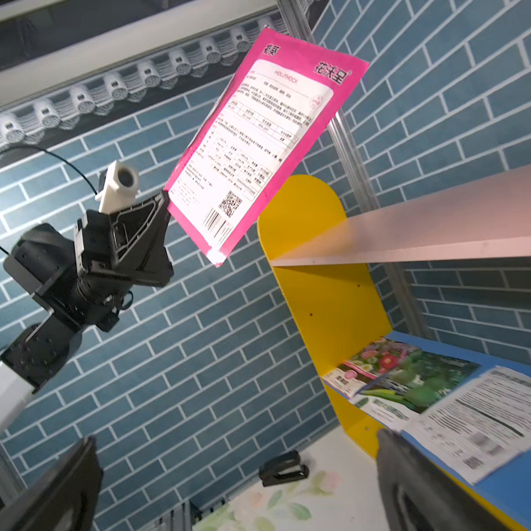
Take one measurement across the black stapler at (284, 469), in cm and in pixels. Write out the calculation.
Physical span: about 9.6 cm
Edges: (260, 479), (301, 463)
Apparent span = sqrt((301 - 260)^2 + (479 - 463)^2) = 44 px
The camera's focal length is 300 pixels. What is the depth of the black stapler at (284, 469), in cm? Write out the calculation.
Depth = focal length * physical span / apparent span = 300 * 9.6 / 44 = 65.5 cm
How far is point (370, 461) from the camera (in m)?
0.581
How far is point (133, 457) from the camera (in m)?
0.692
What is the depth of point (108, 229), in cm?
32.3
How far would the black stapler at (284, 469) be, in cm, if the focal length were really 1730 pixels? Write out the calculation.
Depth = focal length * physical span / apparent span = 1730 * 9.6 / 44 = 377.5 cm
